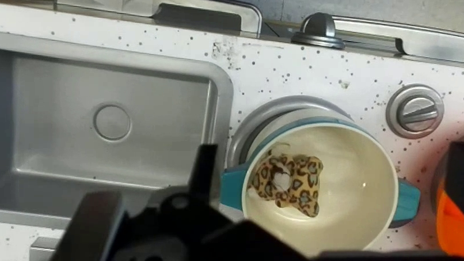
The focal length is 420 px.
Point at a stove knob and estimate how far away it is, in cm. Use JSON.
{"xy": [416, 102], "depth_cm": 39.8}
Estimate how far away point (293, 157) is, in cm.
39.4
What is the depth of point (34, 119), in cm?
47.0
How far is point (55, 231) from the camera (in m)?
0.427
